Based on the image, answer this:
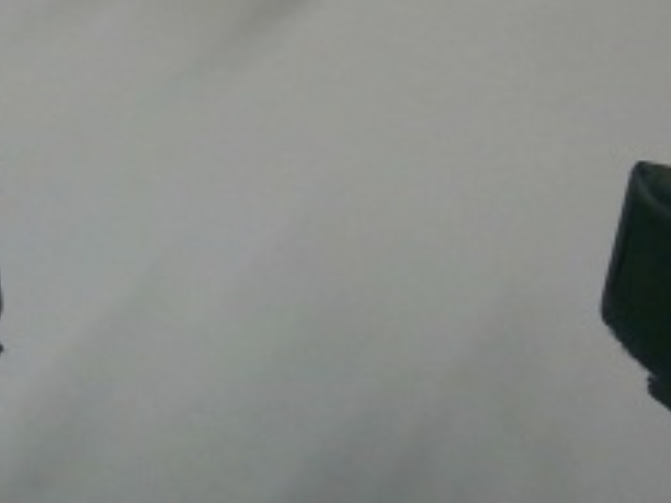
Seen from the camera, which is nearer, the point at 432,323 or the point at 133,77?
the point at 432,323

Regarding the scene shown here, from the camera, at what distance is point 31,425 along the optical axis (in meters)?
0.146

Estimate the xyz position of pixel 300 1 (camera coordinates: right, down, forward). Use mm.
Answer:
(-12, -86, 243)

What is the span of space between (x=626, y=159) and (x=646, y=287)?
0.100m

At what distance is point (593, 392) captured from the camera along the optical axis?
5.68 inches

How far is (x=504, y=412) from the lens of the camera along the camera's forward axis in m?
0.142

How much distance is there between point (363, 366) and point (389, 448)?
19 mm

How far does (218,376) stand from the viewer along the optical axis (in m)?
0.151

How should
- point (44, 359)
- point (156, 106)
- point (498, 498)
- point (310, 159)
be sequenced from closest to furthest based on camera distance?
point (498, 498)
point (44, 359)
point (310, 159)
point (156, 106)

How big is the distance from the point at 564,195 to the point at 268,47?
0.105m

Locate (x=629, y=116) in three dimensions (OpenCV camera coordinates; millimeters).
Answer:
(75, -35, 193)

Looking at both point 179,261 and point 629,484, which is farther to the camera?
point 179,261

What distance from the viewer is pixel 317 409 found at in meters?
0.145

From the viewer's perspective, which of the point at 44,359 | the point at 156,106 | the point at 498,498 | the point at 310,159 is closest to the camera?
the point at 498,498

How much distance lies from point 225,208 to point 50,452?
0.239 ft

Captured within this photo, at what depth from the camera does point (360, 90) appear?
209mm

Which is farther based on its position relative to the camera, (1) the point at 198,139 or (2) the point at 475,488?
(1) the point at 198,139

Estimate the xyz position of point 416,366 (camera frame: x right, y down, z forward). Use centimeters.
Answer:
(1.6, 2.3, 15.0)

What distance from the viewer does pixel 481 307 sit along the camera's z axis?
0.158 m

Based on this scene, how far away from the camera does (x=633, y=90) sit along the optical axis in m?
0.199

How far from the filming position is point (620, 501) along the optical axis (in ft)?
0.429

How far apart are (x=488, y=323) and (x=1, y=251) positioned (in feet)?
0.402

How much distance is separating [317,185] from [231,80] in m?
0.056
